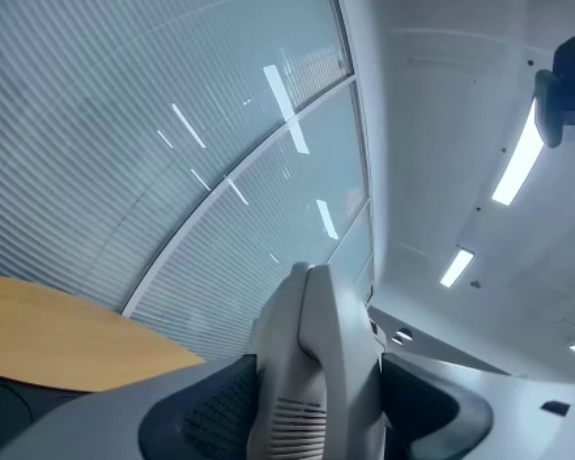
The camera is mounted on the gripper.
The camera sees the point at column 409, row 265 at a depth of 3.70 meters.
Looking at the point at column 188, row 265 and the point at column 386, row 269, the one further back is the point at column 386, row 269.
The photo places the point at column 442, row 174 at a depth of 2.10 meters.
